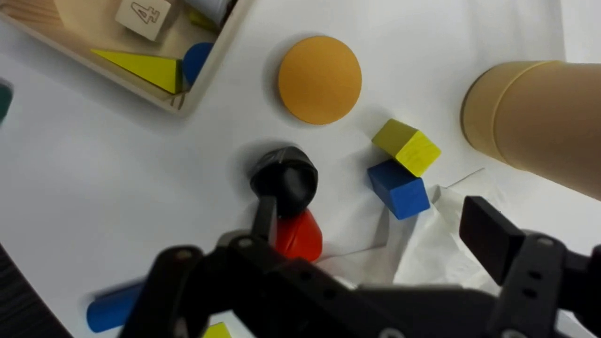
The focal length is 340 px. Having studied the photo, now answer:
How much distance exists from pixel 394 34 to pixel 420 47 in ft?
0.09

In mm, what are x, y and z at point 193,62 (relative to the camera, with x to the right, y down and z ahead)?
(-81, -81, 256)

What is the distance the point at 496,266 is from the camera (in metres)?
0.13

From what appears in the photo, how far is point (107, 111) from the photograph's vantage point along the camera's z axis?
29.4 centimetres

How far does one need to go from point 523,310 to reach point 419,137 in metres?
0.21

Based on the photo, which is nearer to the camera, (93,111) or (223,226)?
(93,111)

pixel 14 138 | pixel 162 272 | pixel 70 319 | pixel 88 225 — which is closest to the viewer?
pixel 162 272

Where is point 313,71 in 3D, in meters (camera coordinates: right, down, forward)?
(0.009, -0.084, 0.291)

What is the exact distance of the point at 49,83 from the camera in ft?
0.92

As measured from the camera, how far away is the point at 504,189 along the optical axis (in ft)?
1.25

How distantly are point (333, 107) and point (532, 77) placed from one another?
0.522ft

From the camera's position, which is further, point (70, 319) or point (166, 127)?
point (70, 319)

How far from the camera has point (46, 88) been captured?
0.28m

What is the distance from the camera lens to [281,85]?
0.954ft

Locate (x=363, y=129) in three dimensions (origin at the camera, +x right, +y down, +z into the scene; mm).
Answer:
(59, -40, 333)

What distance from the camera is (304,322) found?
8.4 centimetres

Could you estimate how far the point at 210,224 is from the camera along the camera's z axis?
0.34m

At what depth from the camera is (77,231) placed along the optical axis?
1.059 ft

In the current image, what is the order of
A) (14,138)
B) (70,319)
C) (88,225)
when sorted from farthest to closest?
(70,319)
(88,225)
(14,138)

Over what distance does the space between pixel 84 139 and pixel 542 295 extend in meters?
0.33

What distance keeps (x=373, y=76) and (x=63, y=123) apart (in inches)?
10.72

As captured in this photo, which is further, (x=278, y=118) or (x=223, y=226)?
(x=223, y=226)
